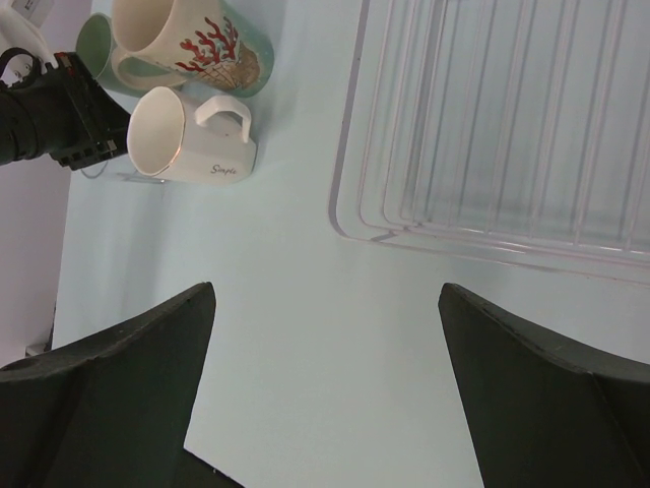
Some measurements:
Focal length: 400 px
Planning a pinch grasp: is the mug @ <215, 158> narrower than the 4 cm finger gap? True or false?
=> False.
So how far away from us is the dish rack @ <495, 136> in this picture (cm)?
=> About 31.7 cm.
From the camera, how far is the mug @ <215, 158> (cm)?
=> About 38.8 cm.
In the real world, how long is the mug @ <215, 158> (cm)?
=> About 12.5 cm.
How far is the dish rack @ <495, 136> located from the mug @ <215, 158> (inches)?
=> About 10.0 in.
